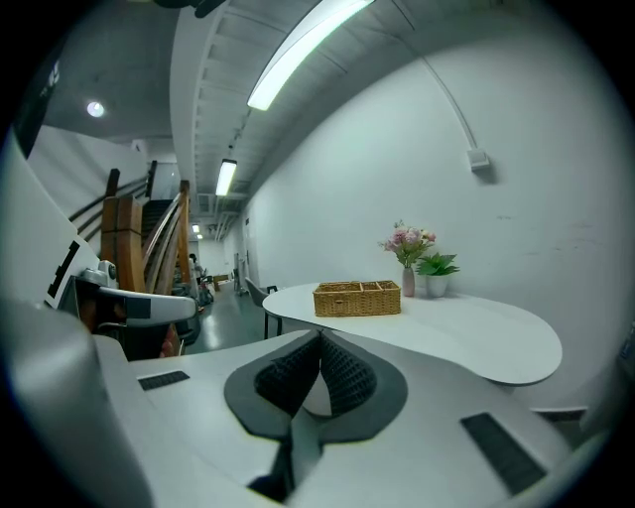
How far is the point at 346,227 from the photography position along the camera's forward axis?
1087 mm

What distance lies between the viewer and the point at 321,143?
1.206m

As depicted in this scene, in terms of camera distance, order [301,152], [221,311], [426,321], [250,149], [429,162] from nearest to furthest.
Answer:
[426,321]
[429,162]
[301,152]
[250,149]
[221,311]

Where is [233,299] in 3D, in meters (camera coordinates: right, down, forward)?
(-2.248, 1.093, 3.526)

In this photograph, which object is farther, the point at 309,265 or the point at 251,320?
the point at 251,320

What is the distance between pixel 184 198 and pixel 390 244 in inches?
123.14

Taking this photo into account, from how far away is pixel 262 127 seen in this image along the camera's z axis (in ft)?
5.175

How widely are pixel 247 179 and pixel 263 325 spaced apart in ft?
9.582

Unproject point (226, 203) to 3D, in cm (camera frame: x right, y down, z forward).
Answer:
(-252.7, -144.0, 356.7)

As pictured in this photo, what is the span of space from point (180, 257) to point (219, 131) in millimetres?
2047

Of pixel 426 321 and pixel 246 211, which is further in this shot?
pixel 246 211

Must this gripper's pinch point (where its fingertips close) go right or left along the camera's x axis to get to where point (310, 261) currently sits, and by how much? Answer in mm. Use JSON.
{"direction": "left", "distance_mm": 93}

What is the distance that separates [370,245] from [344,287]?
43.0 cm

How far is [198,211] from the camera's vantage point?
11.671 ft

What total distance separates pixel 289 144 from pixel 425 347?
2269 millimetres

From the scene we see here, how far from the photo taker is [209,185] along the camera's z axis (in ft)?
8.954

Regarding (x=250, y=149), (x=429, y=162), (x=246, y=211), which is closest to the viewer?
(x=429, y=162)

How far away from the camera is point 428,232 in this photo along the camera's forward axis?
23.89 inches

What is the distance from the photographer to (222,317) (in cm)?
241.2

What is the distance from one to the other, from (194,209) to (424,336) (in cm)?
510.5

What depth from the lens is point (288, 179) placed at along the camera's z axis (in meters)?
1.720

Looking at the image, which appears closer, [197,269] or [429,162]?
[429,162]

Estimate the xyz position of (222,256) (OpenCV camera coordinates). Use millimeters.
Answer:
(-3035, -19, 4214)

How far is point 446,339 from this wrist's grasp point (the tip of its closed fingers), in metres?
0.411

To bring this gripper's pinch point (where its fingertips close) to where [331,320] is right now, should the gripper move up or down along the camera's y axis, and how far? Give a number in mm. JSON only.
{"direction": "down", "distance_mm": 170}

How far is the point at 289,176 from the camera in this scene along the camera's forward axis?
169.1 cm

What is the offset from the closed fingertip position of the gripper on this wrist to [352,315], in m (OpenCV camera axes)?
(0.124, 0.156, 0.410)
